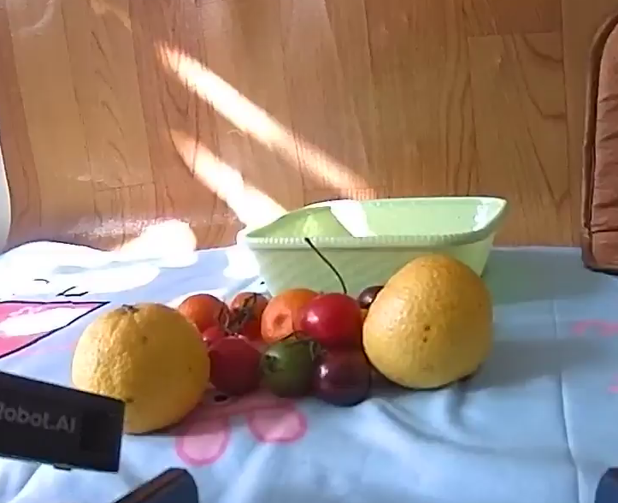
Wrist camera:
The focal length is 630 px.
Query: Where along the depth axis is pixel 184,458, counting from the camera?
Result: 27.0 centimeters
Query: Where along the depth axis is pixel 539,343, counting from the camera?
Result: 33.6 centimeters
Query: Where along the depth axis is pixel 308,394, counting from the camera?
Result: 31.4 centimeters
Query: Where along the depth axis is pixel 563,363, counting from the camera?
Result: 31.0 centimeters
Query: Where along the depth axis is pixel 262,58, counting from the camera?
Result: 63.1 centimeters
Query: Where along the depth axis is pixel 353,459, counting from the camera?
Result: 25.3 centimeters
